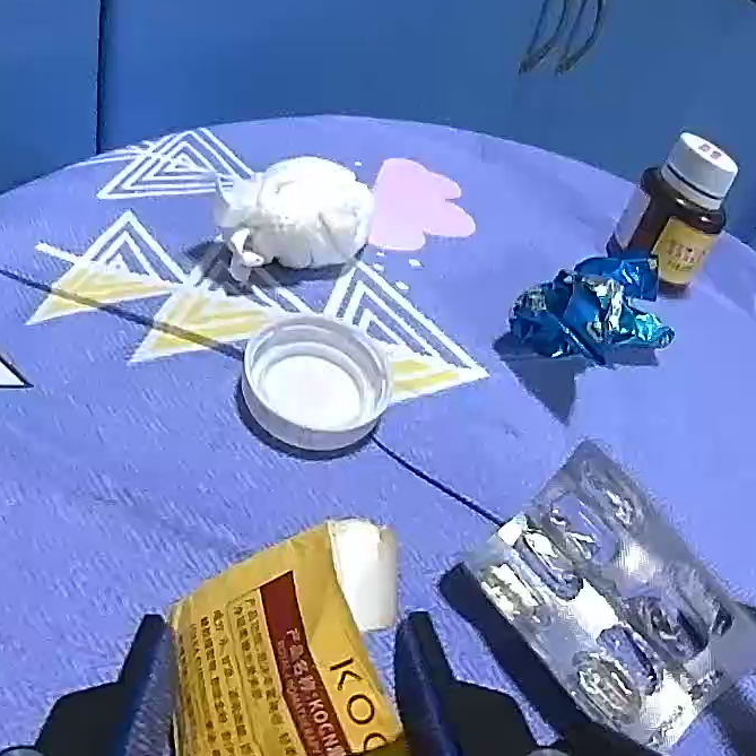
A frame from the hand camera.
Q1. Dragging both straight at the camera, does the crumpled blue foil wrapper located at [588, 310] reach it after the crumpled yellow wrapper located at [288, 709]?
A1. yes

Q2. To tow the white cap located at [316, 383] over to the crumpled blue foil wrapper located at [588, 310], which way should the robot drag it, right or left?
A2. right

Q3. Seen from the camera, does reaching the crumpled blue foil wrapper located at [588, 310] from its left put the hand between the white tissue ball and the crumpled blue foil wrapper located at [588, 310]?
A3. yes

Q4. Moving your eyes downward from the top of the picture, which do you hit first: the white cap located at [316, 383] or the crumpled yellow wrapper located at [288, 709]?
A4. the white cap

